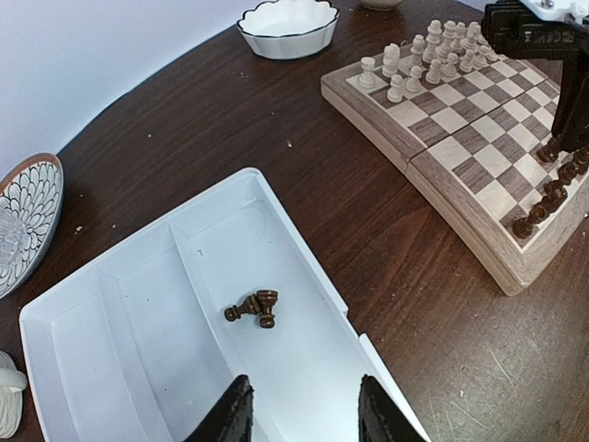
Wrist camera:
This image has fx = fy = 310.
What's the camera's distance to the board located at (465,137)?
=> 10.0 inches
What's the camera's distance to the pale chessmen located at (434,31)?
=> 10.7 inches
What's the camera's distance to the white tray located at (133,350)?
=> 8.6 inches
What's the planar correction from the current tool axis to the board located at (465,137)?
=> 5.9 inches to the right, then 2.4 inches up
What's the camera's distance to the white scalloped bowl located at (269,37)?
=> 12.9 inches
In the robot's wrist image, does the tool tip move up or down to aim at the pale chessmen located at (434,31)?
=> Up
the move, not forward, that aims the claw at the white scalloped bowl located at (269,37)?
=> 1.8 inches to the left, then 6.6 inches up
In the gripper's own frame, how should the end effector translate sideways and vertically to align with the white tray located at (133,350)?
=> 5.6 inches to the left, then 3.7 inches down
